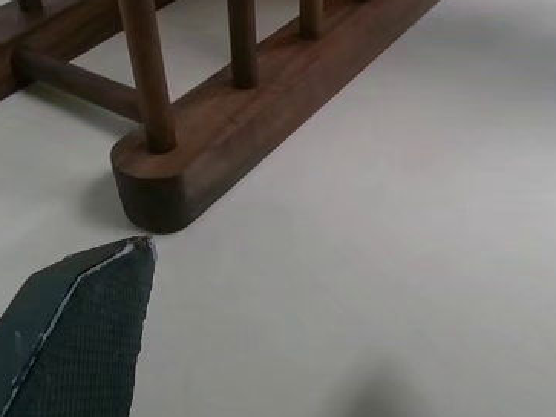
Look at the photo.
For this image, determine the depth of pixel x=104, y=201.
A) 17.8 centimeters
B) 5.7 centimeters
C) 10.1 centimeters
A

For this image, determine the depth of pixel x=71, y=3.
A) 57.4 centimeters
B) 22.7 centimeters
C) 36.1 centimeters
B

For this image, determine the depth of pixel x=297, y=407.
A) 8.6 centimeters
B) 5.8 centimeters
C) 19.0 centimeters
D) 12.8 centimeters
D

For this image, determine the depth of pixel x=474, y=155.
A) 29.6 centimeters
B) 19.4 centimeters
B

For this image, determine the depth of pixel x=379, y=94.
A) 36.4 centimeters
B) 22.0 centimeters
B

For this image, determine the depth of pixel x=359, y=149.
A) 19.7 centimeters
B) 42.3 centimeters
A

